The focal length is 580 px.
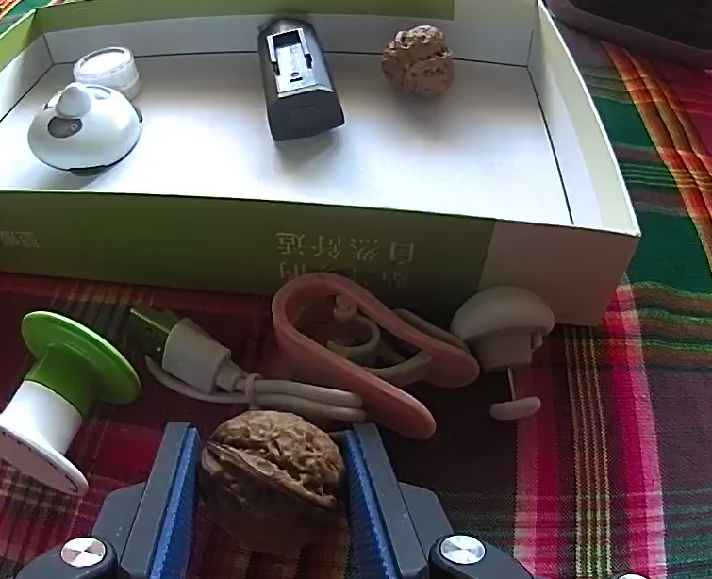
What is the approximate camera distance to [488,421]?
137mm

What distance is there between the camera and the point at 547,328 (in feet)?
0.43

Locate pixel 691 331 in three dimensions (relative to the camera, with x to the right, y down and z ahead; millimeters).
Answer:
(102, 12, 154)

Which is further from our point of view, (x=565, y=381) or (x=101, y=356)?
(x=565, y=381)

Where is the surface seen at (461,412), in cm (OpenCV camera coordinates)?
(2.6, 3.0, 13.8)

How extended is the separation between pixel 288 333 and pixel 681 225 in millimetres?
145

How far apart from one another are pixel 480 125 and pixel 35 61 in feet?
0.69

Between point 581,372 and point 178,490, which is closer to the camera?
point 178,490

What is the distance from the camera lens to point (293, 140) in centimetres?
20.4

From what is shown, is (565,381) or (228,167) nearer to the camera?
(565,381)

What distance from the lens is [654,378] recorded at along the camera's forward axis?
0.14 meters

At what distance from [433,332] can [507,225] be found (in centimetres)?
3.0

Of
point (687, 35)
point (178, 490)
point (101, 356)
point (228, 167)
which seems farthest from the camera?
point (687, 35)

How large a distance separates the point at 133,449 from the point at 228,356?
0.110 ft

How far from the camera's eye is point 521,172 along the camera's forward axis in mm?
194

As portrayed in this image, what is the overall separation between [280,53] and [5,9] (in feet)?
0.92

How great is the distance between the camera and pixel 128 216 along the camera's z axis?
137 millimetres

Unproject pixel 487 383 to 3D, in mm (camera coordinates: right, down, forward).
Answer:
(33, 23, 143)

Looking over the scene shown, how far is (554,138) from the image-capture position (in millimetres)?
203

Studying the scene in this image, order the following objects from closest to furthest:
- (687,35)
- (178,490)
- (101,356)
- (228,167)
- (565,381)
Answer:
(178,490) < (101,356) < (565,381) < (228,167) < (687,35)

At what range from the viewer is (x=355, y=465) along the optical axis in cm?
10.5

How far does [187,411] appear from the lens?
0.448ft

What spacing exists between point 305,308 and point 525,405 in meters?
0.06
